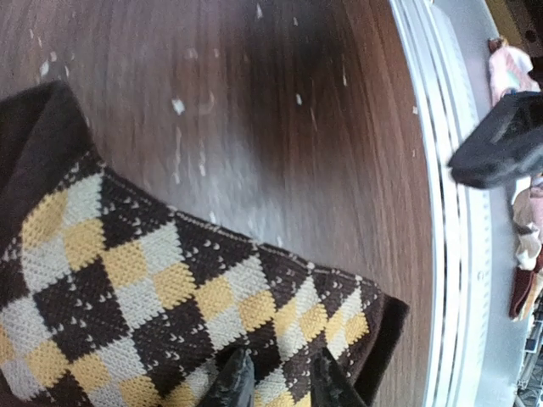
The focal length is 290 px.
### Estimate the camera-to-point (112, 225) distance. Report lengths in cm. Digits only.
7.3

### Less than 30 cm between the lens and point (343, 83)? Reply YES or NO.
YES

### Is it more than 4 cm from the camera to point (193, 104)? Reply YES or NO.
YES

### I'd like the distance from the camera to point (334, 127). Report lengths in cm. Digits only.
12.7

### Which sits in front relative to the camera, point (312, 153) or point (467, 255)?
point (312, 153)

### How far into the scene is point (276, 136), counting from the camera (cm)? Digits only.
11.0

